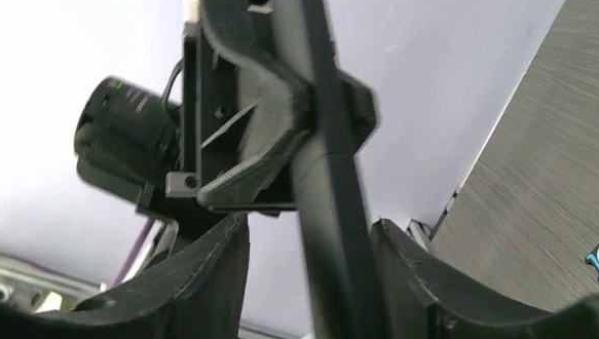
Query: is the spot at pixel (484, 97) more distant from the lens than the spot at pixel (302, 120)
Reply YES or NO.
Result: YES
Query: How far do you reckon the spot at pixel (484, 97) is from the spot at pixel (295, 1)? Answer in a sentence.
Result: The vector from the spot at pixel (484, 97) to the spot at pixel (295, 1) has a length of 55.0 cm.
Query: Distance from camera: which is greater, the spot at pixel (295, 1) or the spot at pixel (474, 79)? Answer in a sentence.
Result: When the spot at pixel (295, 1) and the spot at pixel (474, 79) are compared by camera distance, the farther is the spot at pixel (474, 79).
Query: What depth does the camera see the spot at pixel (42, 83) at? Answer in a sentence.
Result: The camera sees the spot at pixel (42, 83) at a depth of 62.1 cm.
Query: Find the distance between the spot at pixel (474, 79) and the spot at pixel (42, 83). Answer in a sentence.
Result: The actual distance between the spot at pixel (474, 79) and the spot at pixel (42, 83) is close to 59.8 cm.
